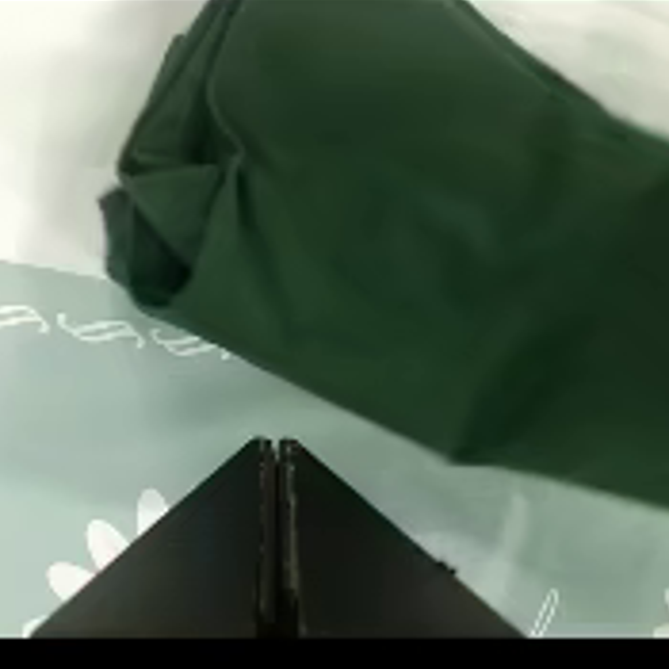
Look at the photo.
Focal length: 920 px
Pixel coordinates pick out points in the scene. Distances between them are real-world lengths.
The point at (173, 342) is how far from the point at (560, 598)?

22.6 cm

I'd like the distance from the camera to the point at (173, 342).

33.8 cm

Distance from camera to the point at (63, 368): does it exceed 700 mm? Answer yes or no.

no

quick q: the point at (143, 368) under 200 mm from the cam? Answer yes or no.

no

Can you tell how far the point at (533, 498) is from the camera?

42.6 cm

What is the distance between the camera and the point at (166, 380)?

33.7 cm

